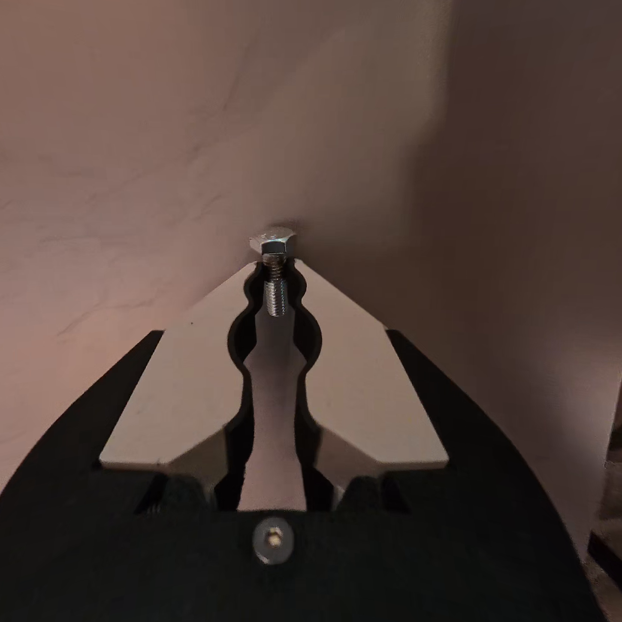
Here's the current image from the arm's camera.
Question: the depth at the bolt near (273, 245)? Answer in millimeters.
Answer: The bolt near (273, 245) sits about 137 mm away.

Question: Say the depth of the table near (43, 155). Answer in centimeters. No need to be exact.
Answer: The depth is 13 cm.

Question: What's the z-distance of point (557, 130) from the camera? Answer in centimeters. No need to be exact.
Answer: Approximately 16 cm.

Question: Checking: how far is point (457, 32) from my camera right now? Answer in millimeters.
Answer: Point (457, 32) sits about 138 mm away.

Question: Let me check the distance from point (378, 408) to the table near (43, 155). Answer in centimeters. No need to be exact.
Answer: Looks like 16 cm.

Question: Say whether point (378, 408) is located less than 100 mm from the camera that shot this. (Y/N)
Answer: Y

